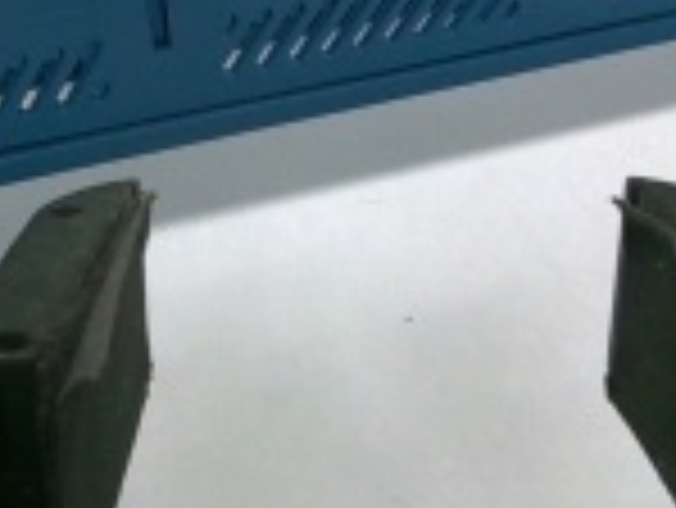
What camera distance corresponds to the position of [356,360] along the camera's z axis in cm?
15.3

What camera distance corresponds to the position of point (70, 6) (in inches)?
6.31

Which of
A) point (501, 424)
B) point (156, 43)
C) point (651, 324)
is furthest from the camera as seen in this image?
point (156, 43)

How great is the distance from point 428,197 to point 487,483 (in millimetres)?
57

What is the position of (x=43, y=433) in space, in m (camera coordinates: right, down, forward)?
(-0.021, 0.013, 0.070)

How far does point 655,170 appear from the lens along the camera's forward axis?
18.6cm

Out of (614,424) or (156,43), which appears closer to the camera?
(614,424)

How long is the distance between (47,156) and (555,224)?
9.2 cm

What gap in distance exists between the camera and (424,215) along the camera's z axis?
0.575 ft

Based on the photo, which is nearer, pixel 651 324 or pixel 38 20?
pixel 651 324

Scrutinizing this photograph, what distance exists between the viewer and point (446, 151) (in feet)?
0.613

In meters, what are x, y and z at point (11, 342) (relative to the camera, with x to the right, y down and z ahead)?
(-0.024, 0.006, 0.072)

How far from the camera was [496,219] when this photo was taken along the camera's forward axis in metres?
0.175

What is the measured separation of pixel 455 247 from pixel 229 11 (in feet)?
0.189

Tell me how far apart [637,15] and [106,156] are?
0.115 m

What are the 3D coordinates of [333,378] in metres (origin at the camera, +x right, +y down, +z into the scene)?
(-0.001, 0.019, 0.151)

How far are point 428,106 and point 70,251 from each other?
123mm

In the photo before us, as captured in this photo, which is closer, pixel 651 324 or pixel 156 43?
pixel 651 324

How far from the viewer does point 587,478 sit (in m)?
0.141

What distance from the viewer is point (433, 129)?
192mm

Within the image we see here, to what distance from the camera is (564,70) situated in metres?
0.206

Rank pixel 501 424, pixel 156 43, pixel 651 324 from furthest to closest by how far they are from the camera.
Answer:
pixel 156 43 → pixel 501 424 → pixel 651 324

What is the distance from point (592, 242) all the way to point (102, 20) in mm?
92
